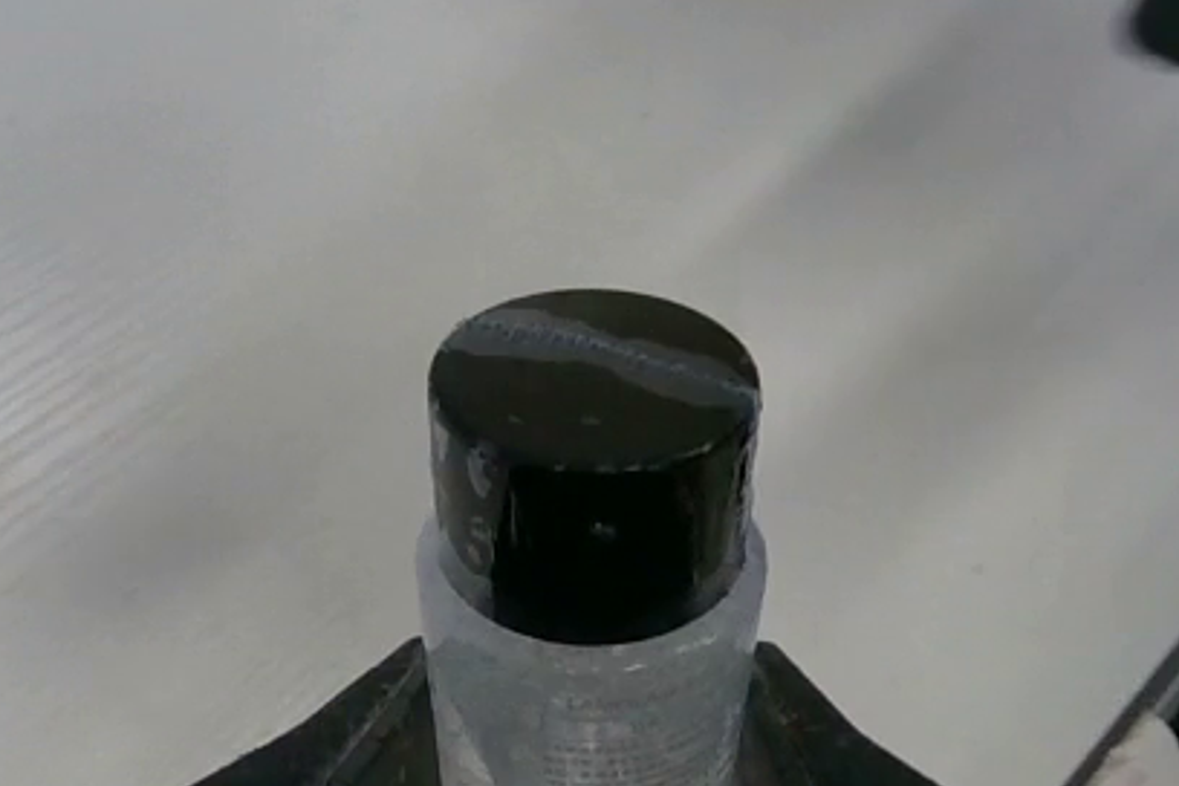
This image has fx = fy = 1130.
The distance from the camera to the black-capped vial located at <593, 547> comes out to 10 cm.
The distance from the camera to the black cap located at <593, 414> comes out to 10 cm.
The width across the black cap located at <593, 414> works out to 3 cm.
